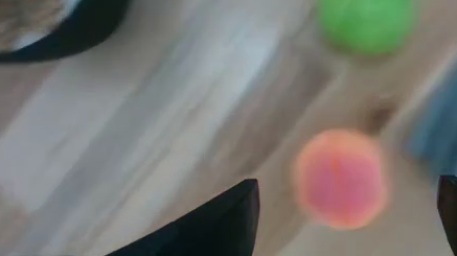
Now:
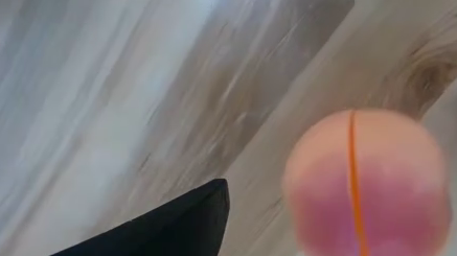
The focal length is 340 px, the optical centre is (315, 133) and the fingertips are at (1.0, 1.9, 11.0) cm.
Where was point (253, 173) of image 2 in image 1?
[273, 175]
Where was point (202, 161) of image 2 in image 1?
[241, 166]
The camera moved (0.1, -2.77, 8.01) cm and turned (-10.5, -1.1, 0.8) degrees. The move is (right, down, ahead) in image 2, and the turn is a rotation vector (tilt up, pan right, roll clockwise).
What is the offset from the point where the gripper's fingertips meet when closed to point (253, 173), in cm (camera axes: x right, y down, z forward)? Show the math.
In image 1: (273, 175)
Lens distortion: small
Corrected for the turn = (273, 175) rotated by (10.5, 1.1, -0.8) degrees = (280, 113)
Disparity in y = 113 - 173 = -60 px
Pixels from centre = 113 - 133 = -20 px
Depth = (focal length * move down - pixels from centre * move ahead) / disparity = (340 * (-2.77) - (-20) * 8.01) / (-60) = (-941.8 - (-160.2)) / (-60) = -781.6 / (-60) = 13.0 cm
Right of the camera = (x - centre x) * depth / focal length = (253 - 315) * 13.0 / 340 = -2.4 cm
Down from the camera = (y - centre y) * depth / focal length = (173 - 133) * 13.0 / 340 = 1.5 cm
From the fingertips = (right, down, depth) - fingertips = (-2.4, 1.5, 13.0) - (1.0, 1.9, 11.0) = (-3.4, -0.4, 2.0) cm
Would closing now pinch that exact spot? no
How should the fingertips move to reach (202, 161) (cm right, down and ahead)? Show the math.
In image 1: (241, 166)
Lens distortion: small
Corrected for the turn = (241, 166) rotated by (10.5, 1.1, -0.8) degrees = (248, 104)
Disparity in y = 104 - 161 = -57 px
Pixels from centre = 104 - 133 = -29 px
Depth = (focal length * move down - pixels from centre * move ahead) / disparity = (340 * (-2.77) - (-29) * 8.01) / (-57) = (-941.8 - (-232.29)) / (-57) = -709.51 / (-57) = 12.4 cm
Right of the camera = (x - centre x) * depth / focal length = (202 - 315) * 12.4 / 340 = -4.1 cm
Down from the camera = (y - centre y) * depth / focal length = (161 - 133) * 12.4 / 340 = 1.0 cm
From the fingertips = (right, down, depth) - fingertips = (-4.1, 1.0, 12.4) - (1.0, 1.9, 11.0) = (-5.1, -0.9, 1.4) cm
Would closing now pinch that exact spot? no
